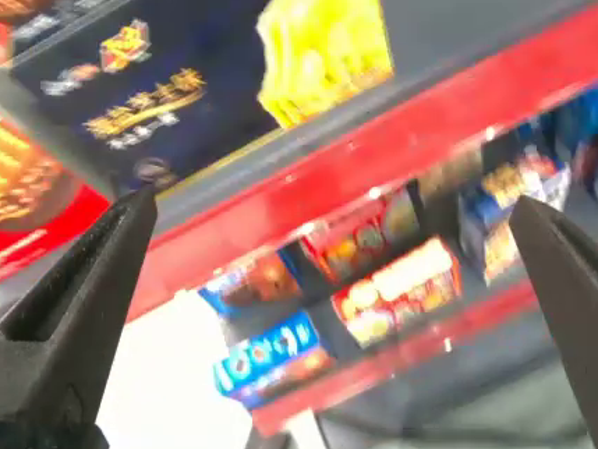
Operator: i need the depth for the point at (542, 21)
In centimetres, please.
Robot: Close to 19.7 cm.
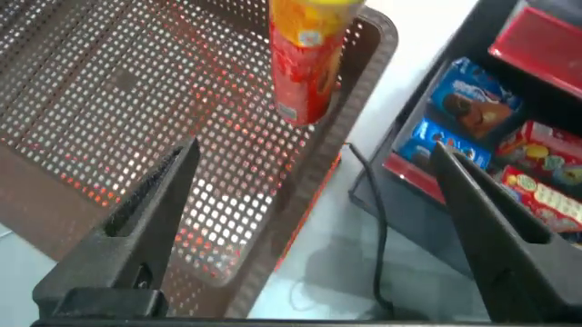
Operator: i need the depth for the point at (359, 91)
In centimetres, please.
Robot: Close to 26.9 cm.
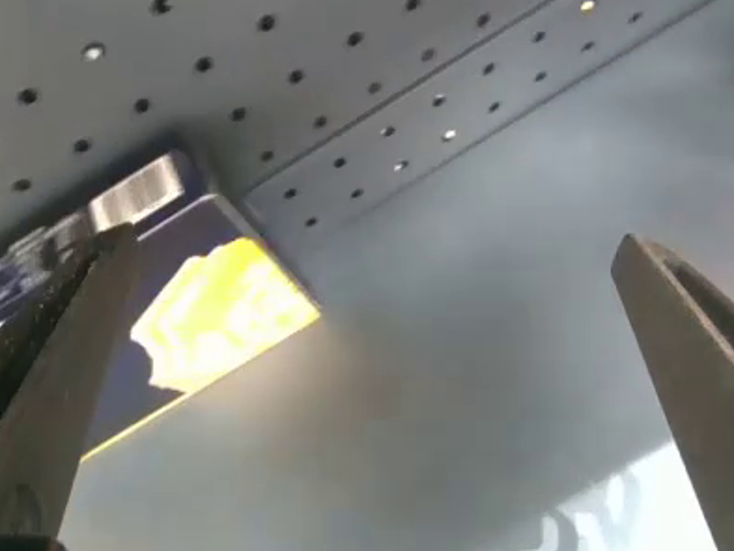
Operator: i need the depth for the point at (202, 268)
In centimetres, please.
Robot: Close to 21.4 cm.
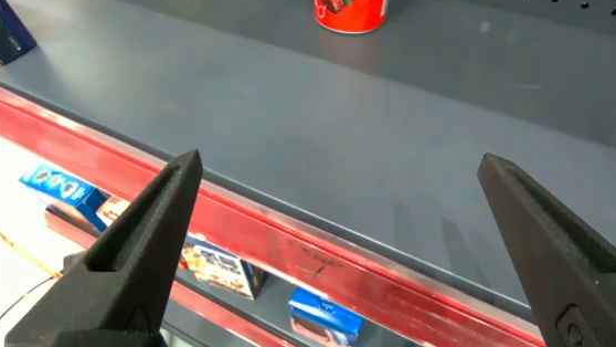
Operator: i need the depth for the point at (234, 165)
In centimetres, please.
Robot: Close to 21.2 cm.
